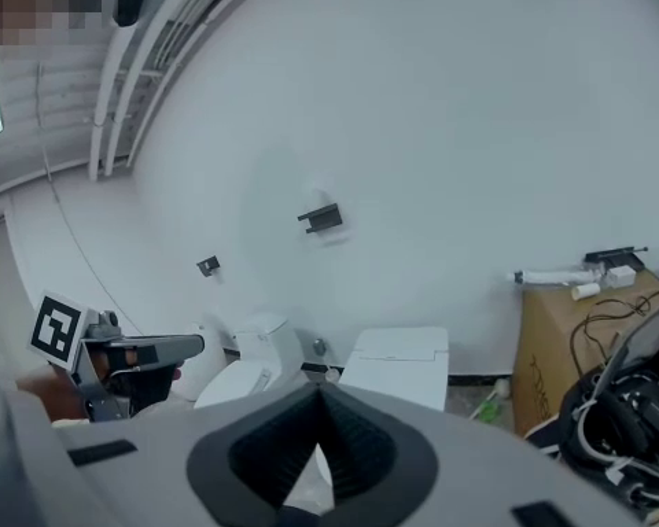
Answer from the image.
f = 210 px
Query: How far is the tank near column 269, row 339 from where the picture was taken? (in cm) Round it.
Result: around 105 cm
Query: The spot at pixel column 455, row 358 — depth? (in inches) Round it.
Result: around 37 in
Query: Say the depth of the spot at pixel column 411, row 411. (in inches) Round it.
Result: around 3 in
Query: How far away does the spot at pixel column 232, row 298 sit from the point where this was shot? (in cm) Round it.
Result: around 161 cm
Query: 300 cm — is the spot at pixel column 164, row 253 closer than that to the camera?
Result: yes
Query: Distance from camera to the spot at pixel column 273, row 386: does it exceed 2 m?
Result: no
